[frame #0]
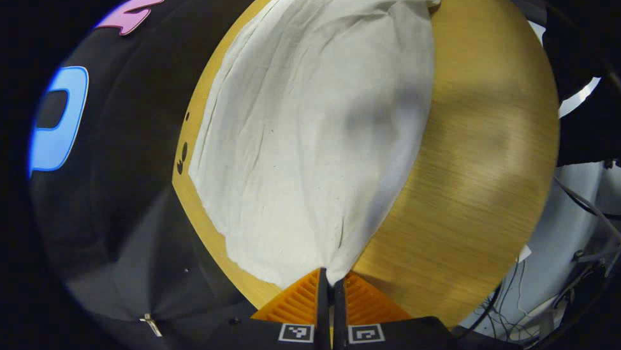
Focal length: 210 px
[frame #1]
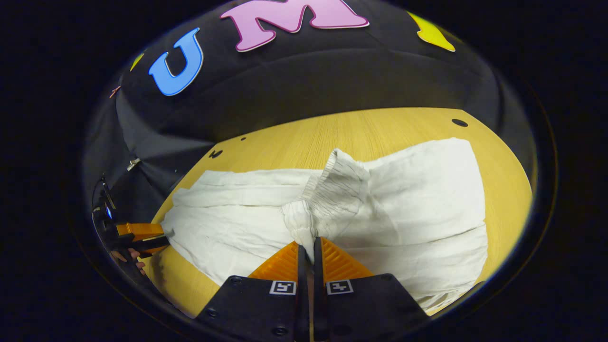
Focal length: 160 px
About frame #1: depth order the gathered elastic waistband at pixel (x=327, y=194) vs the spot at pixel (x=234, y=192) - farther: spot at pixel (x=234, y=192)
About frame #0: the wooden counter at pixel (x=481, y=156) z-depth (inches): 3.0
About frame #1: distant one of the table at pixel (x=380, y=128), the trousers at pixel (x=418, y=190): table
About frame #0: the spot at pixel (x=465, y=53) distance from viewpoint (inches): 3.0
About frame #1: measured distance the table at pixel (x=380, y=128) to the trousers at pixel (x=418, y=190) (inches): 9.2
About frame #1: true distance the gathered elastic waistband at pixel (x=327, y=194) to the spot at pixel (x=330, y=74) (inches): 15.8
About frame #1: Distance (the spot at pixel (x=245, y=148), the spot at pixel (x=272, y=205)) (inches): 13.3
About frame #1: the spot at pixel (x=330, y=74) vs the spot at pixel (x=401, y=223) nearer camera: spot at pixel (x=401, y=223)
